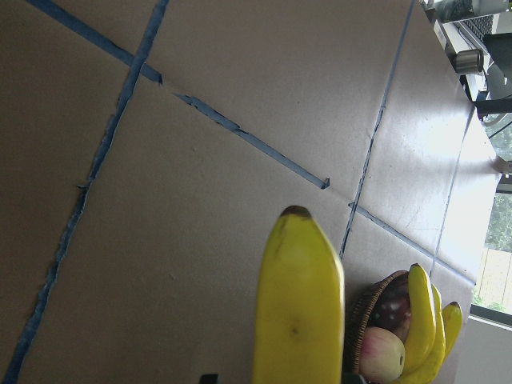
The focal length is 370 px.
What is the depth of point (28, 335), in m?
0.275
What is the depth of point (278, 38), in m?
0.427
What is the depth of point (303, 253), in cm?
13.6
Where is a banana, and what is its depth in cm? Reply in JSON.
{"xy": [299, 334], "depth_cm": 13.0}
